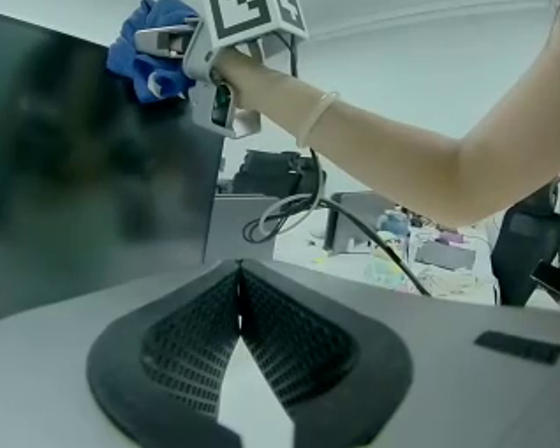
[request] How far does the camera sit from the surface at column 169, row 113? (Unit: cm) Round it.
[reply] Approximately 30 cm
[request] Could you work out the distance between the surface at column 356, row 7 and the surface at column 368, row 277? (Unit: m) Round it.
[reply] Approximately 3.70 m
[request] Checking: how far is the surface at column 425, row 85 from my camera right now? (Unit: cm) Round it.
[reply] Approximately 249 cm
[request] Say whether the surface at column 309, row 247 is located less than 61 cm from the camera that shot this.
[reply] No
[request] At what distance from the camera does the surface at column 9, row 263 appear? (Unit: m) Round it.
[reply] Approximately 0.21 m
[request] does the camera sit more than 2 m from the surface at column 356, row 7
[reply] Yes
